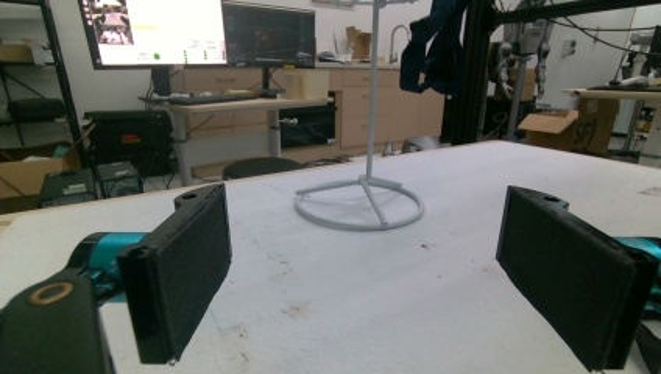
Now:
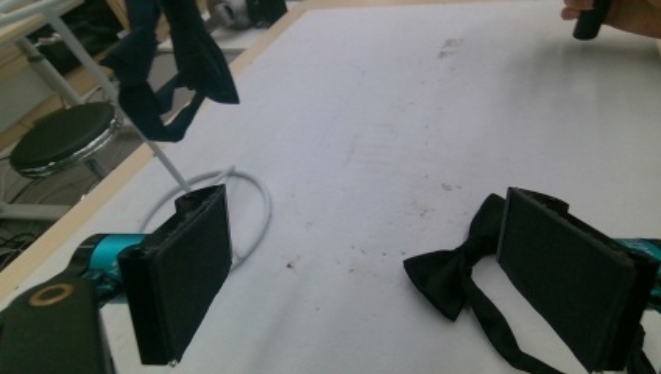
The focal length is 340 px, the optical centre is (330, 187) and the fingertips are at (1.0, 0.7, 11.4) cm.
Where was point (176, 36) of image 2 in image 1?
[439, 39]
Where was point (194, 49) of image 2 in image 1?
[447, 49]
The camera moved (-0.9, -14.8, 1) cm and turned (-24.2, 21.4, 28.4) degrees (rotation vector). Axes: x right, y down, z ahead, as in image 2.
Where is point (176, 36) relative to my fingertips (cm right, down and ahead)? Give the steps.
Match in image 1: (439, 39)
Lens distortion: small
Without the rotation = (439, 39) rotated by (24.2, -21.4, -28.4) degrees = (169, -196)
Parallax in y = -196 - 36 = -232 px
Pixels from centre = -196 - 187 = -383 px
Depth = (focal length * move down - pixels from centre * move ahead) / parallax = (340 * (-14.8) - (-383) * 1) / (-232) = (-5032 - (-383)) / (-232) = -4649 / (-232) = 20.0 cm
Right of the camera: about -9.2 cm
Down from the camera: about -9.0 cm
From the fingertips = (right, down, depth) - fingertips = (-9.2, -9.0, 20.0) - (1.0, 0.7, 11.4) = (-10.2, -9.7, 8.6) cm
Between the fingers? no
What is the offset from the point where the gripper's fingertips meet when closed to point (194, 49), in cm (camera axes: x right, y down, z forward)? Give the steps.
Match in image 1: (447, 49)
Lens distortion: small
Without the rotation = (447, 49) rotated by (24.2, -21.4, -28.4) degrees = (187, -181)
Parallax in y = -181 - 49 = -230 px
Pixels from centre = -181 - 187 = -368 px
Depth = (focal length * move down - pixels from centre * move ahead) / parallax = (340 * (-14.8) - (-368) * 1) / (-230) = (-5032 - (-368)) / (-230) = -4664 / (-230) = 20.3 cm
Right of the camera = (x - centre x) * depth / focal length = (194 - 330) * 20.3 / 340 = -8.1 cm
Down from the camera = (y - centre y) * depth / focal length = (49 - 187) * 20.3 / 340 = -8.2 cm
From the fingertips = (right, down, depth) - fingertips = (-8.1, -8.2, 20.3) - (1.0, 0.7, 11.4) = (-9.1, -8.9, 8.9) cm
Between the fingers? no
